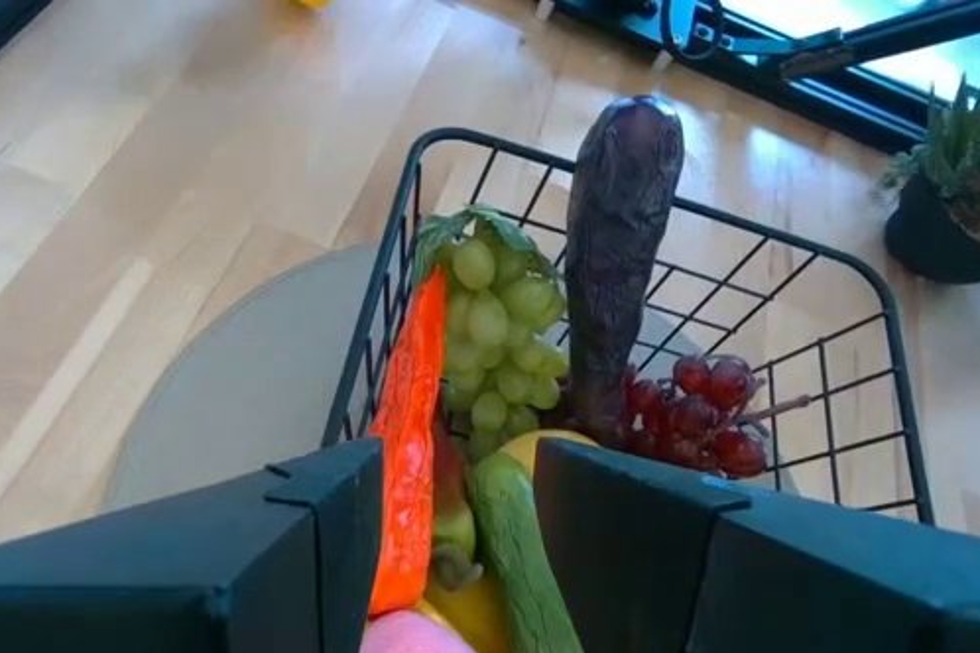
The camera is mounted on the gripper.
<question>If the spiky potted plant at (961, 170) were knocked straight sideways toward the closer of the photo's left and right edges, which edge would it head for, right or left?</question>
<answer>right</answer>
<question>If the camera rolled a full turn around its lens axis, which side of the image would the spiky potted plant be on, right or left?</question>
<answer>right</answer>
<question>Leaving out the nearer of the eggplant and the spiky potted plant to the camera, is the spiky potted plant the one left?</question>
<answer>yes</answer>
